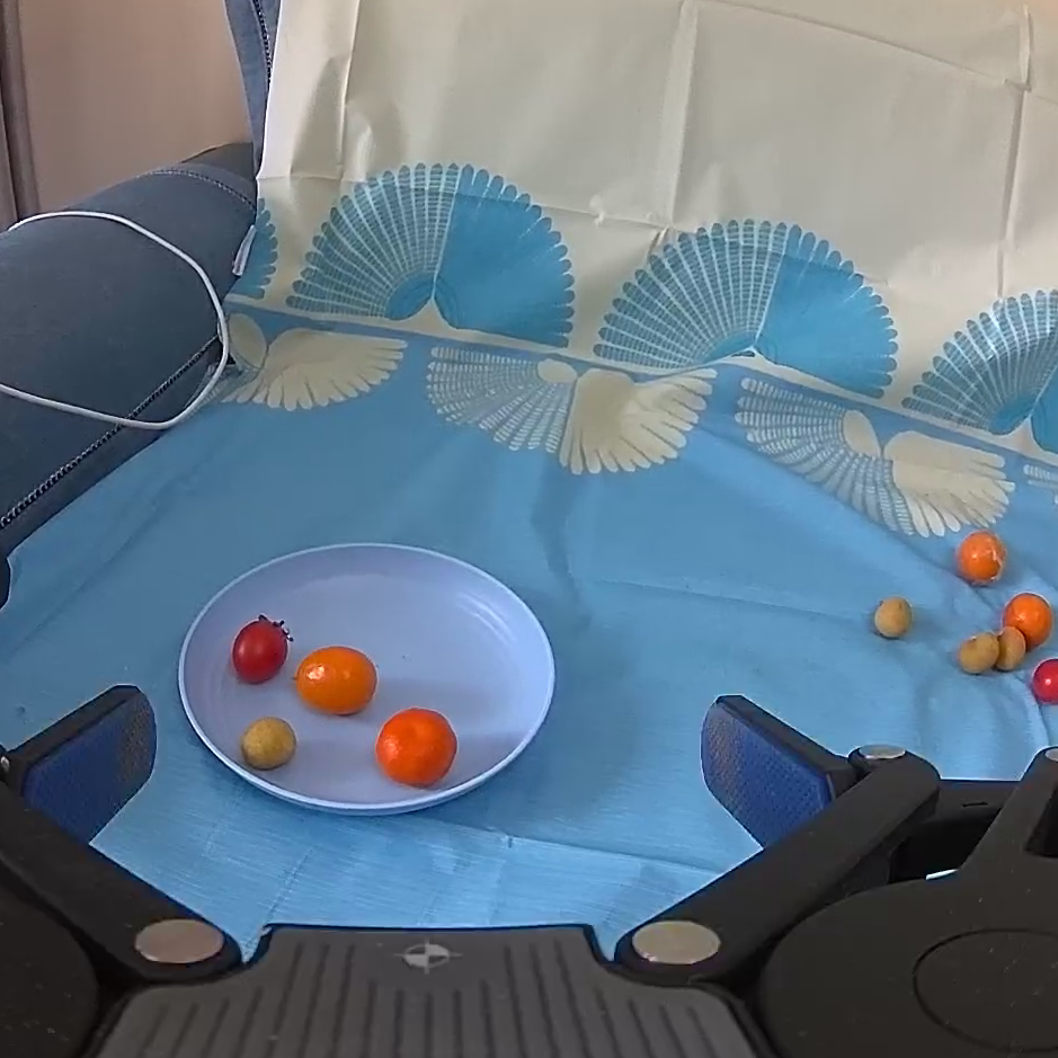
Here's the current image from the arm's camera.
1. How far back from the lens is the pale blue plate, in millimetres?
466
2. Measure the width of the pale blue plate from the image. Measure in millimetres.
191
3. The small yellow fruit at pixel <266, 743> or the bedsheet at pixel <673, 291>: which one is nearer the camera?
small yellow fruit
